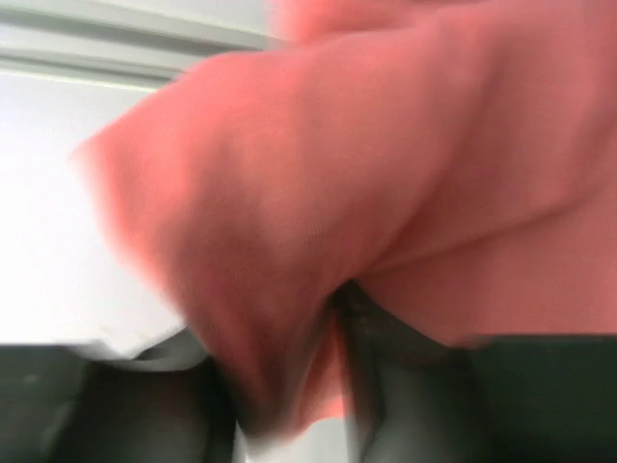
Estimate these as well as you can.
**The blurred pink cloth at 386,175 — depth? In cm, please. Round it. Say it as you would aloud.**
eleven centimetres

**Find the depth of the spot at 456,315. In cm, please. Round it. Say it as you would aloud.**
fourteen centimetres

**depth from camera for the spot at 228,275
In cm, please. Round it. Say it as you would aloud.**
nine centimetres

